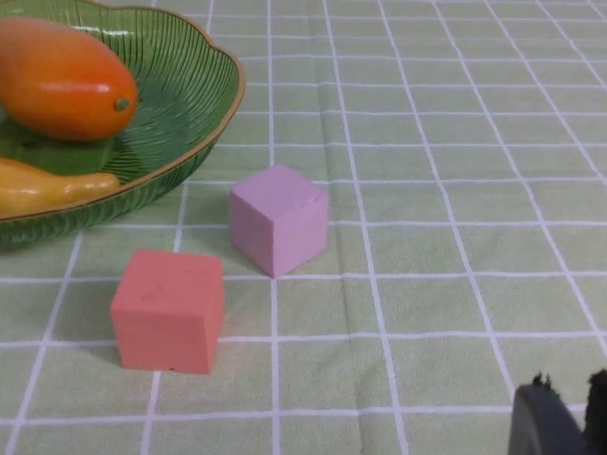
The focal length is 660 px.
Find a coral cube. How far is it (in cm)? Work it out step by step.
Location: (168, 304)
Endpoints: (162, 370), (171, 252)
Size in the image = √((171 − 162)² + (370 − 252)²) = 118 px
Real size ≈ 4.9 cm
Distance = focal length × real size / size in the image = 660 × 4.9 / 118 = 27.4 cm
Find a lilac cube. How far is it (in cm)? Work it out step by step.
Location: (278, 204)
Endpoints: (255, 173), (303, 263)
Size in the image = √((303 − 255)² + (263 − 173)²) = 102 px
Real size ≈ 5.0 cm
Distance = focal length × real size / size in the image = 660 × 5.0 / 102 = 32.4 cm
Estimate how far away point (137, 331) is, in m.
0.261
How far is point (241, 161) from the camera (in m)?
0.403
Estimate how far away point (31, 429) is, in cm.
25.5
